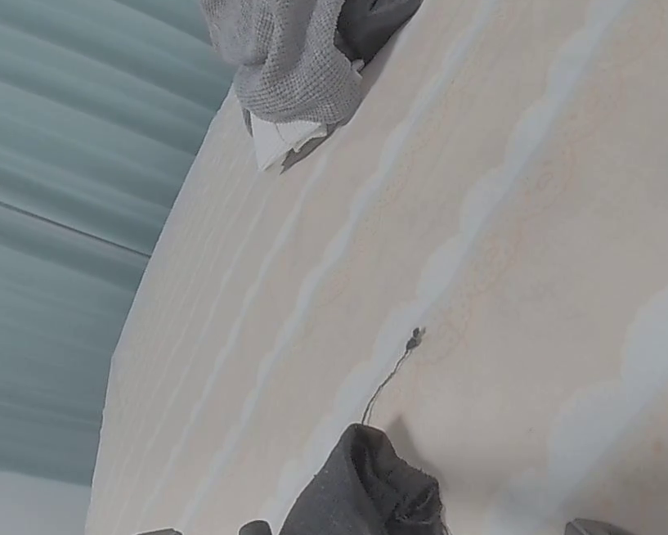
<question>In this photo, does the spot at column 643, row 35 lie less than 0.21 m from the point the shot was taken from? Answer yes or no.</question>
<answer>yes</answer>
<question>Distance, the spot at column 61, row 390 to the spot at column 190, row 25? Round it. Answer in a sentence.</question>
<answer>The direct distance between the spot at column 61, row 390 and the spot at column 190, row 25 works out to 1.6 m.</answer>
<question>How much distance separates the camera from the spot at column 124, row 57? Round it. Answer in a sentence.</question>
<answer>The distance from the camera to the spot at column 124, row 57 is 1.2 m.</answer>
<question>Compute the depth of the spot at column 275, row 451 in camera coordinates. Round it. Answer in a sentence.</question>
<answer>From where the picture was taken, the spot at column 275, row 451 is about 0.2 m away.</answer>
